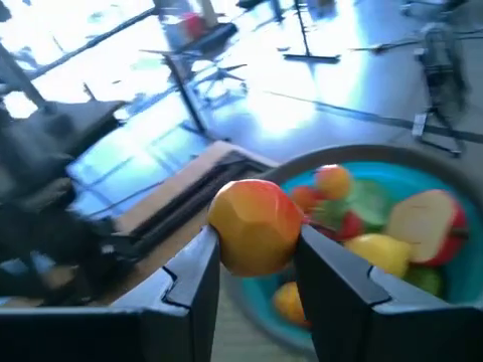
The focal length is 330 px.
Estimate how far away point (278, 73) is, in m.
3.315
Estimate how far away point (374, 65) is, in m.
2.694
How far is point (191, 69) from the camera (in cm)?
357.1
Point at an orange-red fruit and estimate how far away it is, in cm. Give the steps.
Pixel: (253, 226)
Edge pixels: (240, 180), (276, 272)
Size in the image = sqrt((276 - 240)^2 + (272 - 180)^2) = 99 px
Physical size ≈ 3.0 cm
Distance = focal length * physical size / size in the image = 330 * 3.0 / 99 = 10.0 cm
